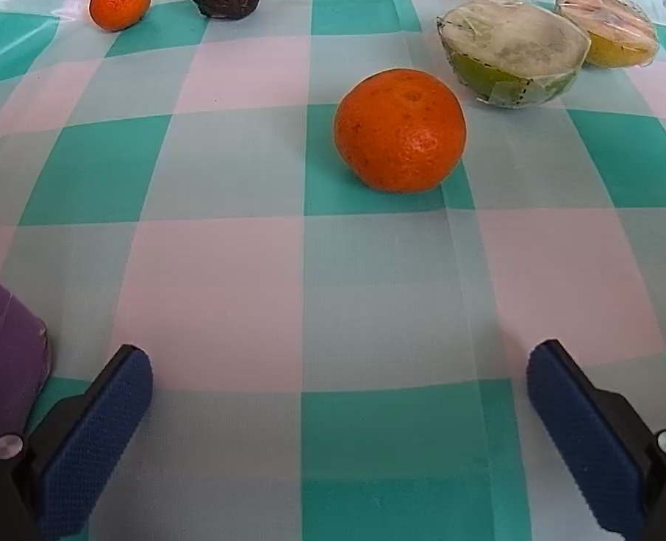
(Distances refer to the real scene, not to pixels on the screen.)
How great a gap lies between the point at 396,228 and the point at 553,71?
82mm

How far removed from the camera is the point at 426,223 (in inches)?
5.67

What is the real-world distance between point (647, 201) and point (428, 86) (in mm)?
103

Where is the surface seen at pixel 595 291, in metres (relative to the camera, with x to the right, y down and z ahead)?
(0.084, 0.009, 0.129)

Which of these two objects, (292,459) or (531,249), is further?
(531,249)

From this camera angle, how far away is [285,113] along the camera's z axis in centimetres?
17.3

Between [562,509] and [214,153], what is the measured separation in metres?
0.164

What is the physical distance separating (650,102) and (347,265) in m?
0.186

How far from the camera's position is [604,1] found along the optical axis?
0.178 metres

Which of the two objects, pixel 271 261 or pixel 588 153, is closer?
pixel 271 261

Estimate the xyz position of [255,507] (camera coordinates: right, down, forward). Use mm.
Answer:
(-19, 60, 102)

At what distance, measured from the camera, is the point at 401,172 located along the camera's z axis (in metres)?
0.130

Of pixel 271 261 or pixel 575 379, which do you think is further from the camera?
pixel 271 261

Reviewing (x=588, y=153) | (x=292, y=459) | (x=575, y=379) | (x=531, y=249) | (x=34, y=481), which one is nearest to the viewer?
(x=34, y=481)

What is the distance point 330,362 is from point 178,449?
4.8cm

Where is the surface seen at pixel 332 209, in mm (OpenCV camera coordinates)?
(0, -20, 148)

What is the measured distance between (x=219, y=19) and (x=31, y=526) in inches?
9.73

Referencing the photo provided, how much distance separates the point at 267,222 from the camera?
5.73 inches

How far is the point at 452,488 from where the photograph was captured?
10.3cm

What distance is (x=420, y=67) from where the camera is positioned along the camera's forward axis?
189 millimetres

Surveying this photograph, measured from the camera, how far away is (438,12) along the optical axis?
0.217 m

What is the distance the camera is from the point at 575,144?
6.43 inches

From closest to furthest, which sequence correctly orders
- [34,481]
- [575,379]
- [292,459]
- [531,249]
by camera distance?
1. [34,481]
2. [575,379]
3. [292,459]
4. [531,249]
